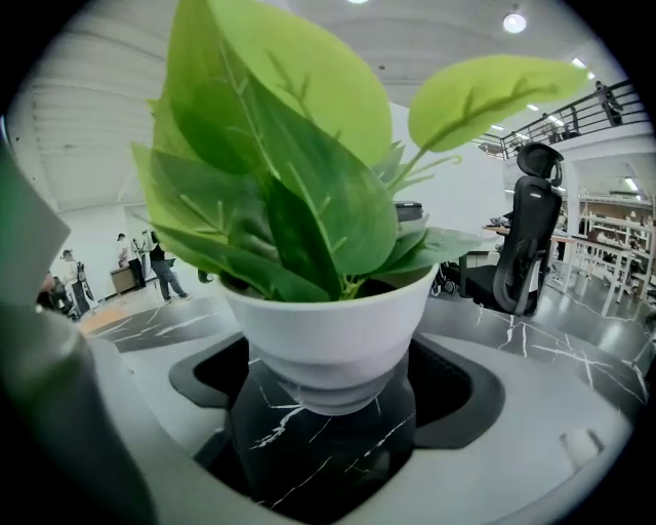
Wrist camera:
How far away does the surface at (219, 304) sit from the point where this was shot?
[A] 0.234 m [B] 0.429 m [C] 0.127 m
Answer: [A] 0.234 m
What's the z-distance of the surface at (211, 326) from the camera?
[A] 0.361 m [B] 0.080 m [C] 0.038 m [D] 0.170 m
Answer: [D] 0.170 m
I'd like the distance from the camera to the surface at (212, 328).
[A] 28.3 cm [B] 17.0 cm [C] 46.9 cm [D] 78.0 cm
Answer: [B] 17.0 cm
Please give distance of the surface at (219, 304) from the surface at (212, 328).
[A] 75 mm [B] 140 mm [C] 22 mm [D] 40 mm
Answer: [A] 75 mm
